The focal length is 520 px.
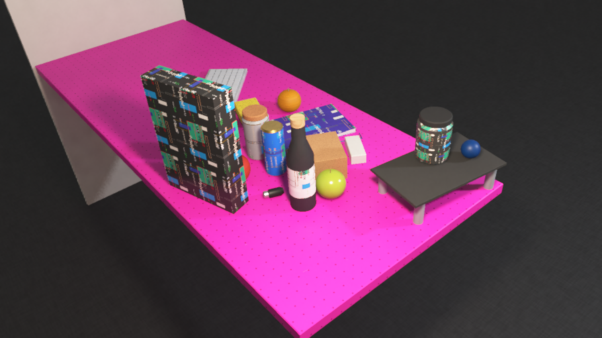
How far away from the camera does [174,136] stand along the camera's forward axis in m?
1.134

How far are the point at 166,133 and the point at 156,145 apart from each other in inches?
11.17

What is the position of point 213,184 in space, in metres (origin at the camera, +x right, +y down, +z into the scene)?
(-0.194, 0.035, 1.146)

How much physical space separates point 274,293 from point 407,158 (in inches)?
17.44

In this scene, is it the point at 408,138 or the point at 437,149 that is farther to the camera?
the point at 408,138

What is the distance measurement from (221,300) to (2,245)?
3.255 ft

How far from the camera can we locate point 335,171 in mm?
1168

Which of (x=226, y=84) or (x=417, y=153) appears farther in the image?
(x=226, y=84)

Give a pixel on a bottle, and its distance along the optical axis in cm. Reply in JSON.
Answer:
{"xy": [300, 167], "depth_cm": 108.3}

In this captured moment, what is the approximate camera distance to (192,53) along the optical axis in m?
1.883

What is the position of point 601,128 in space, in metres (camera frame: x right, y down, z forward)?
(1.470, -0.199, 2.519)

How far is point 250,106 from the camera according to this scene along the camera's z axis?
128.5 centimetres

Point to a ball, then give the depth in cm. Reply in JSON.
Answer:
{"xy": [470, 149], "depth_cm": 114.1}

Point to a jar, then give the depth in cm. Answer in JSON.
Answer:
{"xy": [433, 135], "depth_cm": 110.6}

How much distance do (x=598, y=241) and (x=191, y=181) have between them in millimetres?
1574

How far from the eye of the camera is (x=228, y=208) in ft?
3.825

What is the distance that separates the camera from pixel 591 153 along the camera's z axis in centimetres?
236.5

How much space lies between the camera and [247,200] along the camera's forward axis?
1.193 metres

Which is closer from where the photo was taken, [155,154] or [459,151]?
[459,151]

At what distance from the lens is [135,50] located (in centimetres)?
193.1
